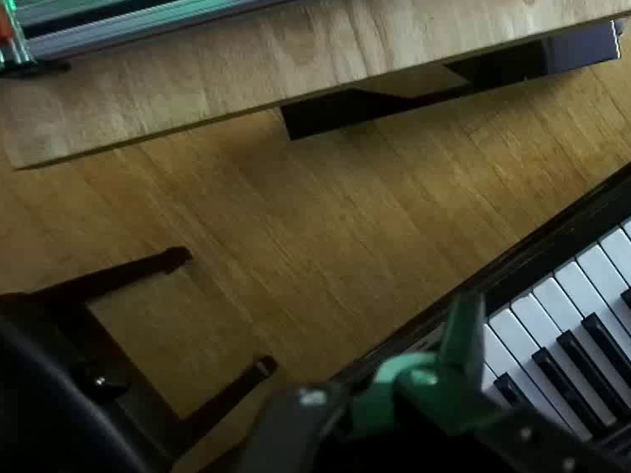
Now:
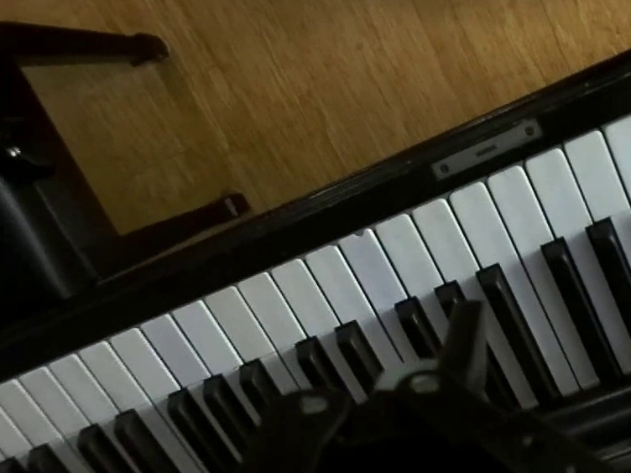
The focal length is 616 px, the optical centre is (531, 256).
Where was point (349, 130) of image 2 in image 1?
[347, 284]
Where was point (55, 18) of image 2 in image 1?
[99, 248]
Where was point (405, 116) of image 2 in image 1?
[390, 262]
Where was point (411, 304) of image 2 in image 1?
hidden
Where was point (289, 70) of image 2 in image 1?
[290, 247]
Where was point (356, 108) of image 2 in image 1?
[349, 265]
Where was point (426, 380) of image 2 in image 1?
on the gripper
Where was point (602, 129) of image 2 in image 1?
[488, 321]
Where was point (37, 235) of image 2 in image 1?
[125, 439]
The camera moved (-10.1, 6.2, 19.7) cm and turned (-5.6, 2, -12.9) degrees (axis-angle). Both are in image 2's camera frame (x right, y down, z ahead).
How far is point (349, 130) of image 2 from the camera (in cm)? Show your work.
Same point in image 1: (347, 284)
Lens distortion: small
Without the rotation = (347, 284) rotated by (5.6, -2, 12.9) degrees = (328, 179)
Disparity in y = 179 - 130 = 49 px
Pixels from centre = 179 - 256 = -77 px
Depth = (focal length * move down - pixels from centre * move ahead) / disparity = (616 * 6.2 - (-77) * 19.7) / 49 = (3819.2 - (-1516.9)) / 49 = 5336.1 / 49 = 108.9 cm
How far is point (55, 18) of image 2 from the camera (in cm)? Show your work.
Same point in image 1: (99, 248)
Lens distortion: small
Without the rotation = (99, 248) rotated by (5.6, -2, 12.9) degrees = (80, 84)
Disparity in y = 84 - 18 = 66 px
Pixels from centre = 84 - 256 = -172 px
Depth = (focal length * move down - pixels from centre * move ahead) / disparity = (616 * 6.2 - (-172) * 19.7) / 66 = (3819.2 - (-3388.4)) / 66 = 7207.6 / 66 = 109.2 cm
